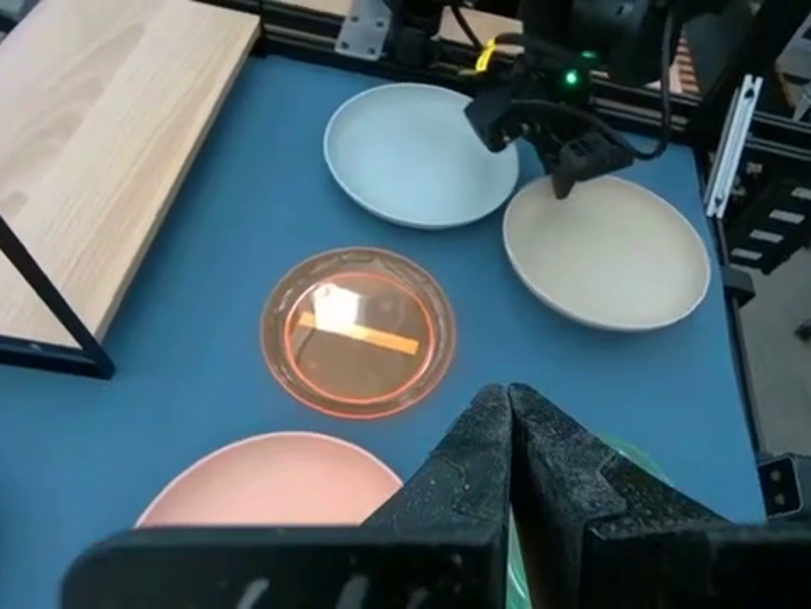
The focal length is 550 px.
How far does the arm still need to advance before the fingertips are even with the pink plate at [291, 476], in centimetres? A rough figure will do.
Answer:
23 centimetres
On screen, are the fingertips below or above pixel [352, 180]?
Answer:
below
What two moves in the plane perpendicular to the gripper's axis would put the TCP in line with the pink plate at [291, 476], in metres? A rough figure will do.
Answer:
0.13 metres to the left, 0.19 metres down
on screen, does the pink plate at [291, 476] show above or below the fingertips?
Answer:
below
